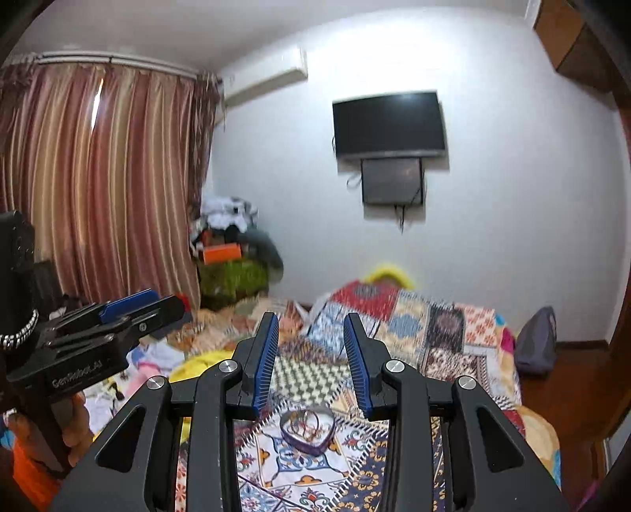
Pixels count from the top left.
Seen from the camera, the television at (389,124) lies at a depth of 131 centimetres.
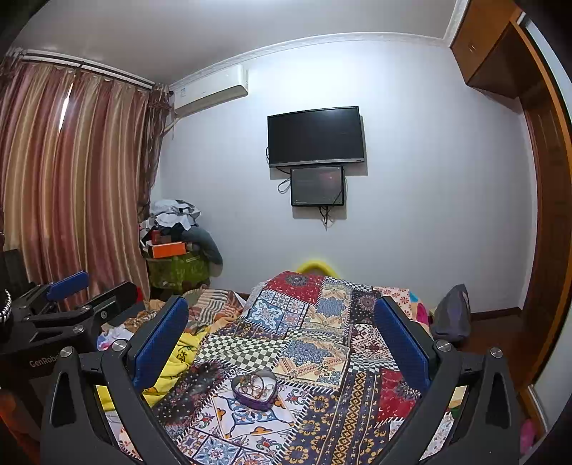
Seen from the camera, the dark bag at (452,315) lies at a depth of 114 centimetres.
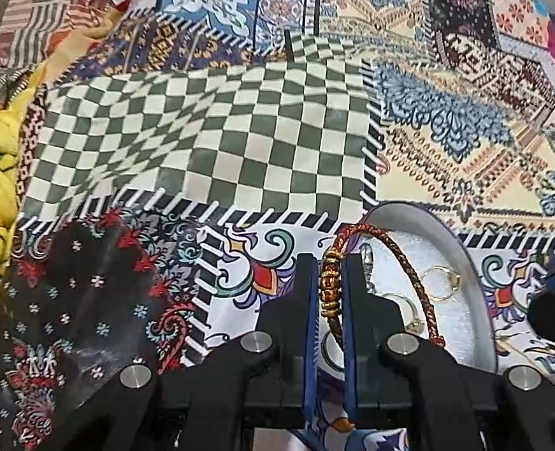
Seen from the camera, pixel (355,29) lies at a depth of 46 centimetres.
